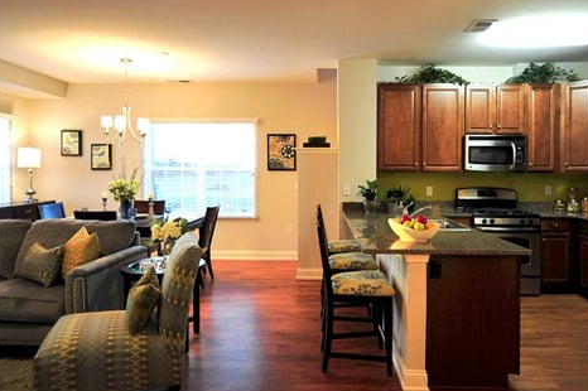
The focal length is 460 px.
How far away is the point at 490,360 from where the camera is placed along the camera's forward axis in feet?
9.08

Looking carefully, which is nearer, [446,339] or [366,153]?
[446,339]

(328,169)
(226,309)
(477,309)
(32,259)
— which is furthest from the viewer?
(328,169)

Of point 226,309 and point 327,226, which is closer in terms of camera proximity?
point 226,309

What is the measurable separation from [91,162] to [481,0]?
5888 mm

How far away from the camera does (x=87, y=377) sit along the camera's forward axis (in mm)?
2494

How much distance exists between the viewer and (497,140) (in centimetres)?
513

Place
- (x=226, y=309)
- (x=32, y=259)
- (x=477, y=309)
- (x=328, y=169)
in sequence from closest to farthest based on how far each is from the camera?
(x=477, y=309), (x=32, y=259), (x=226, y=309), (x=328, y=169)

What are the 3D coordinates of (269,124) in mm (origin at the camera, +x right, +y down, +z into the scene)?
(-361, -1066, 6854)

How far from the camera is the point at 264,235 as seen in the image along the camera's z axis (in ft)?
22.7

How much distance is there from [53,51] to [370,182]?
375 cm

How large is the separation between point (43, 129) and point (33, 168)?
0.61 metres

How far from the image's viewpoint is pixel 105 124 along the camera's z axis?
17.5 ft

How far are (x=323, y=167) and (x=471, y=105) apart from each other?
186cm

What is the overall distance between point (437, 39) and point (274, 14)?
170 cm

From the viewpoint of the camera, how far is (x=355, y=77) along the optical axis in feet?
17.1

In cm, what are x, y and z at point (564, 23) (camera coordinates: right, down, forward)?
(239, -152, 392)

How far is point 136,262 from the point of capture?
378 cm

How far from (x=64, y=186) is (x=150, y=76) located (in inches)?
89.0

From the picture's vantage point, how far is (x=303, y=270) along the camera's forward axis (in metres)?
5.67

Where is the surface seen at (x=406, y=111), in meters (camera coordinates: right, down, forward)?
(1.31, -0.97, 5.23)

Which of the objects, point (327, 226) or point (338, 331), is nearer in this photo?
point (338, 331)

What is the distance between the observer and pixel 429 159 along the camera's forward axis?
5264mm
